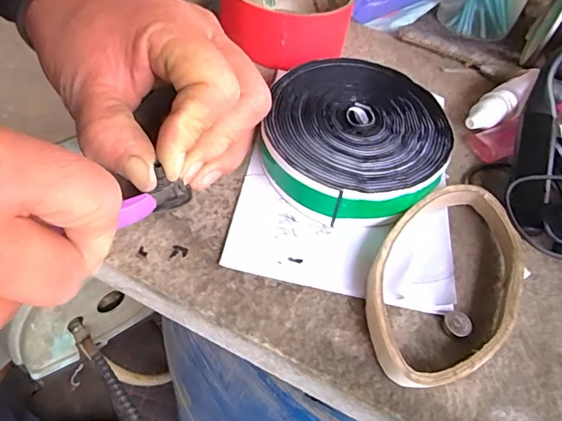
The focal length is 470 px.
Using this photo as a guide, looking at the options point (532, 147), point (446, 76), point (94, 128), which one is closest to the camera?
point (94, 128)

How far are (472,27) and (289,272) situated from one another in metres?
0.285

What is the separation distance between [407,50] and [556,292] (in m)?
0.192

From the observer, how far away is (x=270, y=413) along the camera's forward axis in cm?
27.8

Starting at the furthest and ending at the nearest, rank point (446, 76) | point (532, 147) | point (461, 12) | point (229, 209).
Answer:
point (461, 12), point (446, 76), point (532, 147), point (229, 209)

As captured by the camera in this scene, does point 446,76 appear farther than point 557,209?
Yes

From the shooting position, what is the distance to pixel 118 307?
100.2 centimetres

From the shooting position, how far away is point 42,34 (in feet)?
0.726

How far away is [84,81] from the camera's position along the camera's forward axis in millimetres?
213

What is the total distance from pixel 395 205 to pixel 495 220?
52 millimetres

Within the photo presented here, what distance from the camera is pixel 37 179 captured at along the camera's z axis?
0.489 feet

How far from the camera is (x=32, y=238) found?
6.04 inches

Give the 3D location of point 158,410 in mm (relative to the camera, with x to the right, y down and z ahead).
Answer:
(-274, 447, 1018)

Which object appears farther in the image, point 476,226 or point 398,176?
point 476,226

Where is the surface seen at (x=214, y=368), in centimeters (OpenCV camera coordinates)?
(-4.6, 10.9, 31.5)

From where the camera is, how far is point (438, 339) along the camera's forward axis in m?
0.199

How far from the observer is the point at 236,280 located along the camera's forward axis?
0.206 m

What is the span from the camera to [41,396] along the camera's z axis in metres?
1.048

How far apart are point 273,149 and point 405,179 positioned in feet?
0.207

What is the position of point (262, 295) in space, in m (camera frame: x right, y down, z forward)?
(-0.008, 0.037, 0.203)

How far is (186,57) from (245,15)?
100 millimetres

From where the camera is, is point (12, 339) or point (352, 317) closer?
point (352, 317)
